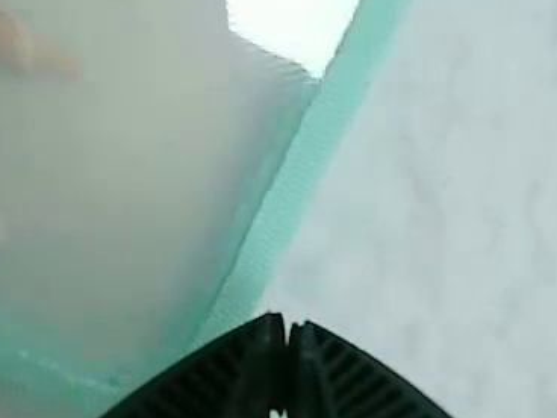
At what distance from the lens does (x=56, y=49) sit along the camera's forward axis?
0.588 ft

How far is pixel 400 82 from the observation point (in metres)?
0.178

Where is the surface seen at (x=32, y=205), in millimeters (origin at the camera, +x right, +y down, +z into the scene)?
(-61, -1, 175)

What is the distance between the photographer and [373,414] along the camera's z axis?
4.06 inches

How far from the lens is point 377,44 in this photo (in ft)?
0.587

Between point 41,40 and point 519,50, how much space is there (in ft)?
0.406

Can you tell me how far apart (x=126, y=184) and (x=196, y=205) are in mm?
18

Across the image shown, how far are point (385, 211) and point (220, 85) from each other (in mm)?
53

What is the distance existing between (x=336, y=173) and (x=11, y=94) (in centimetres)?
8.5

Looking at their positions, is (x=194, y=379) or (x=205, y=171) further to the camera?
(x=205, y=171)

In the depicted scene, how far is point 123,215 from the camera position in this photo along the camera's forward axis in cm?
17.4

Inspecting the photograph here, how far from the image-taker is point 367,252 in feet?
0.566

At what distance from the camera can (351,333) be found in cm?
17.0

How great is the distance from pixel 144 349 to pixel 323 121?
0.239 ft

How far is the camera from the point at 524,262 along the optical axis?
0.172 m

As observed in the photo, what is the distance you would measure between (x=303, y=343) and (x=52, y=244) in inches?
3.12

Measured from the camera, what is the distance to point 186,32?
0.589 ft

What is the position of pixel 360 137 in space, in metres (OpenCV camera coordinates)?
(0.021, -0.019, 0.176)

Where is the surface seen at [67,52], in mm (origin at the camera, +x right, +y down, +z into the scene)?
(-54, -40, 179)

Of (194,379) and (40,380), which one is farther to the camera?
(40,380)
